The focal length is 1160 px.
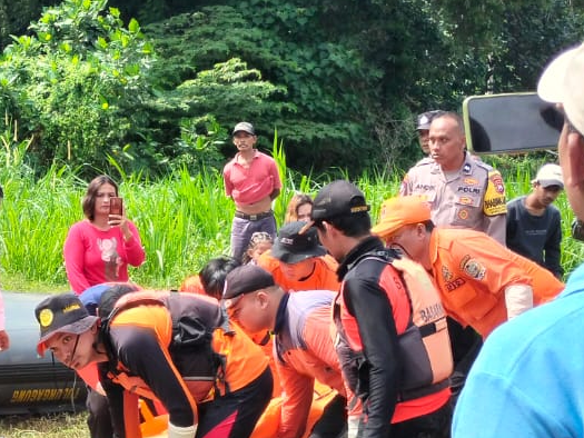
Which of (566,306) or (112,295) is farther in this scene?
(112,295)

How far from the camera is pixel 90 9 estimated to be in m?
17.3

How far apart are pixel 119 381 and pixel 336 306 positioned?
955mm

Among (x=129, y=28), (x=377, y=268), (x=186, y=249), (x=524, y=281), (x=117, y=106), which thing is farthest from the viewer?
(x=129, y=28)

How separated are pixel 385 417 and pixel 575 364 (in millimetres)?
2727

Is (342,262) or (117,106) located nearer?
(342,262)

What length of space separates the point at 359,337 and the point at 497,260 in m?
1.54

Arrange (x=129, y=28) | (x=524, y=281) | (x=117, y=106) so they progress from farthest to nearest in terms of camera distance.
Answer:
(x=129, y=28)
(x=117, y=106)
(x=524, y=281)

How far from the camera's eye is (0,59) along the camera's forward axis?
1624 centimetres

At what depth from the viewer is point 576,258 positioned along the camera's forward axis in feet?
38.6

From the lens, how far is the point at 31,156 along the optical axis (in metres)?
14.9

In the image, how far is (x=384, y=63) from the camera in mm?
21455

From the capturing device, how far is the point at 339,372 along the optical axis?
203 inches

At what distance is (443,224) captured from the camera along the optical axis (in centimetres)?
727

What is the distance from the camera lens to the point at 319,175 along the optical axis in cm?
2044

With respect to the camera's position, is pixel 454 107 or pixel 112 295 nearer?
pixel 112 295

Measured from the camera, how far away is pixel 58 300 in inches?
189

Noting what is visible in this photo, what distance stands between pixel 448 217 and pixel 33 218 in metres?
5.05

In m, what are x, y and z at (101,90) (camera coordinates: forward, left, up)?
(15.57, 2.57, 1.73)

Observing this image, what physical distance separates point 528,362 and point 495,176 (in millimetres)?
6263

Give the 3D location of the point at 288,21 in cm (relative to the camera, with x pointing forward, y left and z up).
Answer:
(2003, 10, 332)

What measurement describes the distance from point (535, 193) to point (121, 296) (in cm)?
442

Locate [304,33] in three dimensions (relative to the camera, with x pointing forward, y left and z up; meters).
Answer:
(20.35, -0.17, 3.16)
